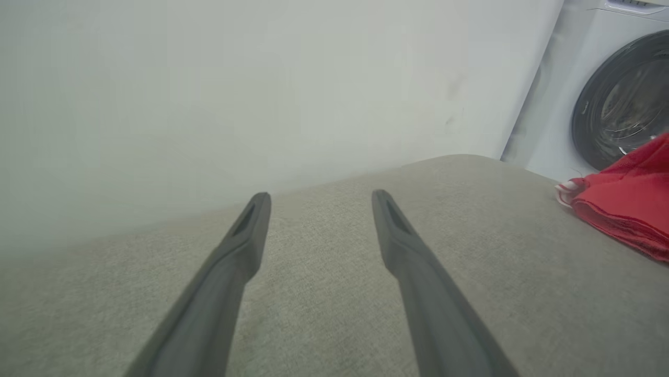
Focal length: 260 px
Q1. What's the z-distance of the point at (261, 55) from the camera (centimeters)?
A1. The depth is 37.9 cm.

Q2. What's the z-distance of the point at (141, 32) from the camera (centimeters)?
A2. The depth is 29.1 cm.

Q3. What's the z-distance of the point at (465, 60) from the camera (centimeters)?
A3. The depth is 63.6 cm.

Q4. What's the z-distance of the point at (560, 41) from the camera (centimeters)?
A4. The depth is 76.6 cm.

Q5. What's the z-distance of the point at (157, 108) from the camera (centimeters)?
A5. The depth is 33.1 cm.

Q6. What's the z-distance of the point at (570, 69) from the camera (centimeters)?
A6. The depth is 76.2 cm.

